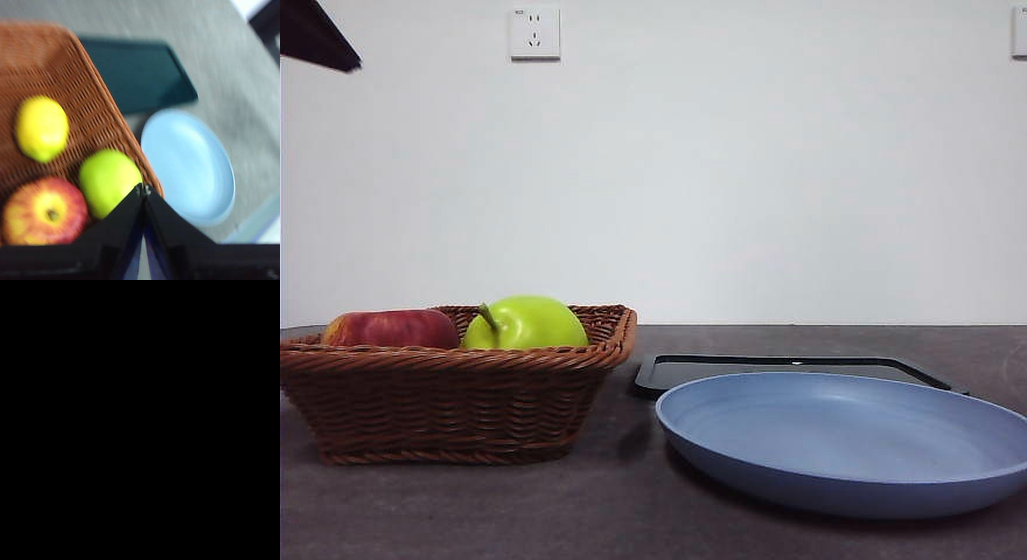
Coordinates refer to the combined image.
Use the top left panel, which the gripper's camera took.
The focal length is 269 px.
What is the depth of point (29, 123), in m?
0.289
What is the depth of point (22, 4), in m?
0.438
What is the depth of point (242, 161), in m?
0.576
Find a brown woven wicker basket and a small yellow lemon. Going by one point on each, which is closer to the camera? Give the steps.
Brown woven wicker basket: at (100, 122), depth ≈ 36.4 cm
Small yellow lemon: at (41, 129), depth ≈ 28.9 cm
Compare the depths: 28.9 < 36.4
Closer to the camera: small yellow lemon
